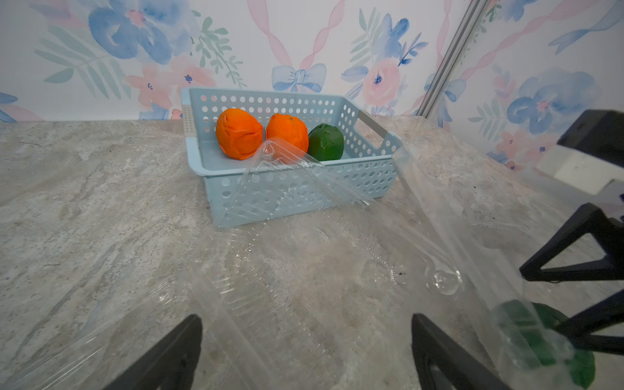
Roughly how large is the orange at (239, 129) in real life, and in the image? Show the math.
Actual size ≈ 6.9 cm
Edge pixels: (223, 152), (251, 115)
Size in pixels = √((251 − 223)² + (152 − 115)²) = 46 px
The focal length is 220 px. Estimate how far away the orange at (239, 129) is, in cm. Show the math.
Distance from the camera = focal length × actual size ÷ size in pixels = 220 × 6.9 ÷ 46 = 33.0 cm
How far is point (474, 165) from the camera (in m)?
0.549
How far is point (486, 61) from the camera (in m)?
0.652
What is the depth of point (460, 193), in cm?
43.8
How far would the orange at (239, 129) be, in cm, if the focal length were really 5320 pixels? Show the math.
Distance from the camera = focal length × actual size ÷ size in pixels = 5320 × 6.9 ÷ 46 = 798.0 cm
